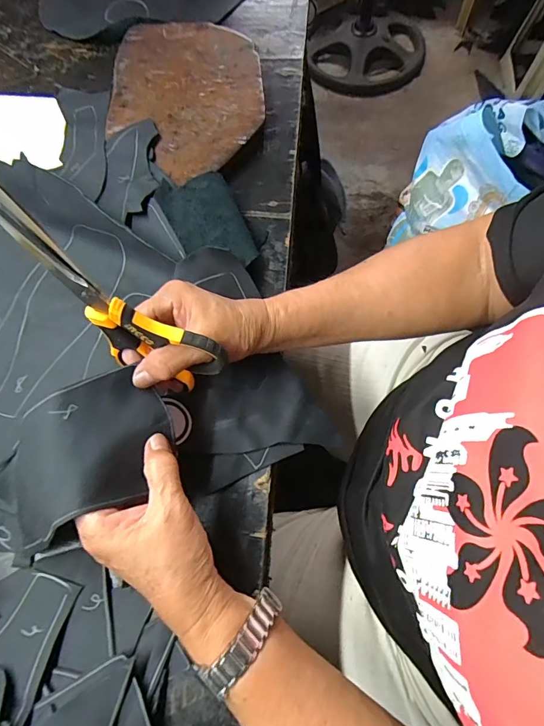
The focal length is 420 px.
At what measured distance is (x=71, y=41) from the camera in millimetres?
545

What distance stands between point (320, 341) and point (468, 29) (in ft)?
5.882

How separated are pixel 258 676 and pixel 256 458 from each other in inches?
5.55

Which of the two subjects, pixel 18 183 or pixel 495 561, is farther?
pixel 18 183

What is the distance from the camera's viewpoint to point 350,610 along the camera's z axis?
1.337 feet

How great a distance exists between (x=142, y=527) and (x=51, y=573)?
115mm

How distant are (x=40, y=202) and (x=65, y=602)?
0.350m

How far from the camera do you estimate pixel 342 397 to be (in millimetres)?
505

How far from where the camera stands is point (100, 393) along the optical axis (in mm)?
302

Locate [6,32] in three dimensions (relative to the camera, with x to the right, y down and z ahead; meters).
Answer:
(-0.359, -0.447, 0.559)

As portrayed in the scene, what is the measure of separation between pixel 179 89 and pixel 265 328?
345 millimetres

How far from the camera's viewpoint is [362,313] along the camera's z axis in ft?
1.125

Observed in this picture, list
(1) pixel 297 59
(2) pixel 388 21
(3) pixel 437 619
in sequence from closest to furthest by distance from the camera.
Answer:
1. (3) pixel 437 619
2. (1) pixel 297 59
3. (2) pixel 388 21

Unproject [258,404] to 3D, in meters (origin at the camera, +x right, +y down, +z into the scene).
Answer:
(-0.012, 0.035, 0.361)

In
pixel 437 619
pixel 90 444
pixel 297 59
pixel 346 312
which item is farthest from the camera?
pixel 297 59

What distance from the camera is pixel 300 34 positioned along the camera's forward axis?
54.0 centimetres

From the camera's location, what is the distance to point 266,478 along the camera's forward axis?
0.342 meters

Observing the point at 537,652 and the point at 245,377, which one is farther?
the point at 245,377

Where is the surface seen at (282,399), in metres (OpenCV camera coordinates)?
(0.009, 0.031, 0.360)

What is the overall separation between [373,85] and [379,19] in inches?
11.89

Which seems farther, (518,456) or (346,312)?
(346,312)

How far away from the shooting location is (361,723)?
25.9 cm

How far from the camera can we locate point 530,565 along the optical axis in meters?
0.185
